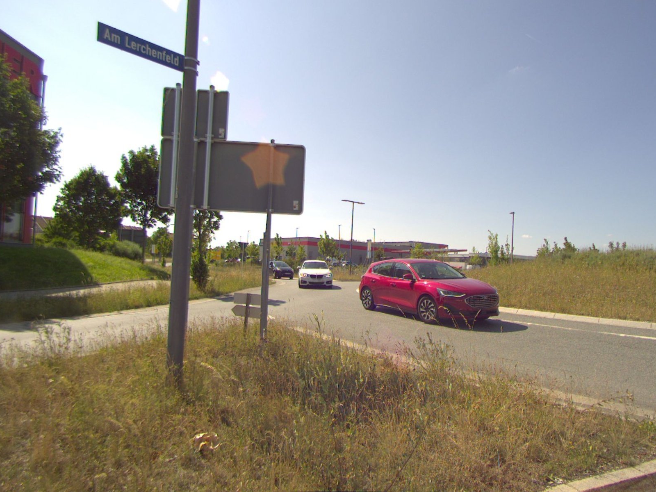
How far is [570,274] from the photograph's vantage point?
14.1 meters

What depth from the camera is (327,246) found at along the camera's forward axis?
68.7 m

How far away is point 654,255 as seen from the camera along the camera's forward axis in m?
15.0

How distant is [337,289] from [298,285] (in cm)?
323

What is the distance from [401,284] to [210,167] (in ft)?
19.6

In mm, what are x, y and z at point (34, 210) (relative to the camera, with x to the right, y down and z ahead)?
(-17547, -2067, 24861)

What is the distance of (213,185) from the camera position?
5373mm

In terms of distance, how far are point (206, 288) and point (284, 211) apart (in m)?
11.6

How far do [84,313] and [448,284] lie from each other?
28.1 feet

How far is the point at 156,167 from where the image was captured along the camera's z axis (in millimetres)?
5334

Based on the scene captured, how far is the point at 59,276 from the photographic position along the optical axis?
644 inches

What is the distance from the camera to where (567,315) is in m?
9.74

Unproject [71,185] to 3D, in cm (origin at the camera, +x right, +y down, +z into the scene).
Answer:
(-2631, -590, 4246)

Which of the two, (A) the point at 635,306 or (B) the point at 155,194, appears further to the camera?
(A) the point at 635,306

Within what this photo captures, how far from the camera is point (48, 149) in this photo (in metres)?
14.9

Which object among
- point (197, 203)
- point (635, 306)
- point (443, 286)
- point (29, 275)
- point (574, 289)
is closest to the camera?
point (197, 203)

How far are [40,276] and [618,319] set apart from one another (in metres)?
18.7

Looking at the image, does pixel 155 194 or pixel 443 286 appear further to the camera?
pixel 443 286

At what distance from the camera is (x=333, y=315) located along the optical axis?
959 centimetres

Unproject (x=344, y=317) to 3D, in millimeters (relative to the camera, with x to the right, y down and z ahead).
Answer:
(389, 1618, 9536)

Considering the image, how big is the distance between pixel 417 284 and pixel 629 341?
4.14 meters

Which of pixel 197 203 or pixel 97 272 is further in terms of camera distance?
pixel 97 272

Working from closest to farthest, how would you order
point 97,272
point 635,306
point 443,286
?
point 443,286 < point 635,306 < point 97,272
